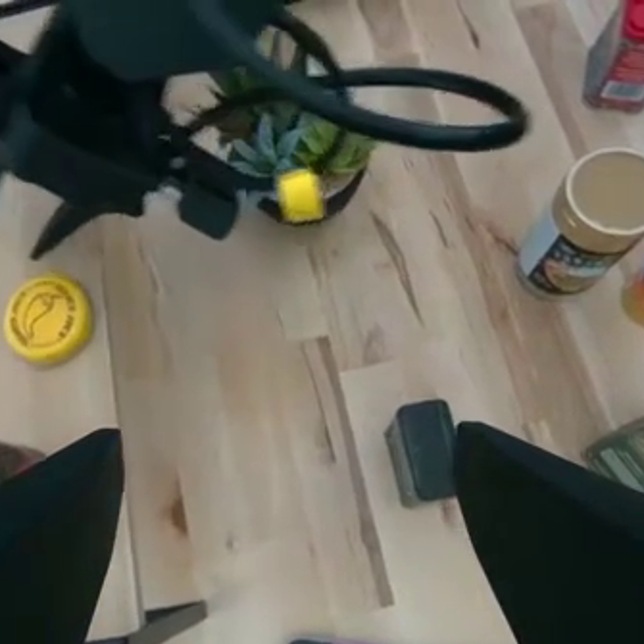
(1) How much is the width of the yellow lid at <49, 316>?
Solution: That'd be about 4.9cm.
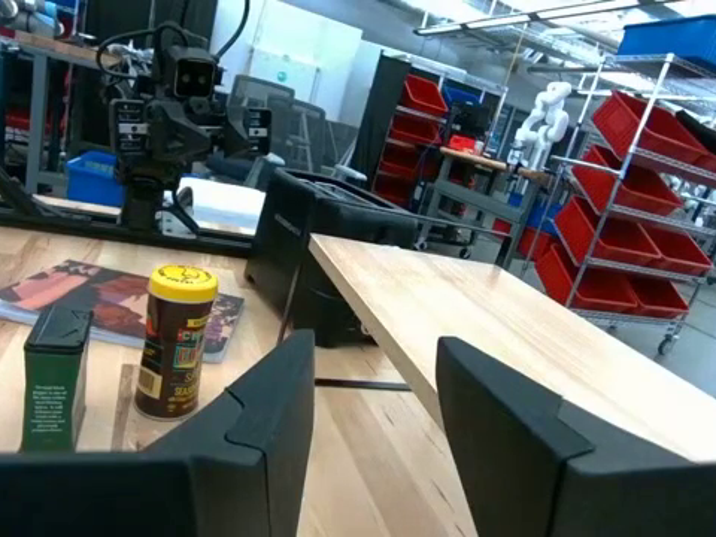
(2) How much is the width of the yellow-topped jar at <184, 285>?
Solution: That'd be about 4.1cm.
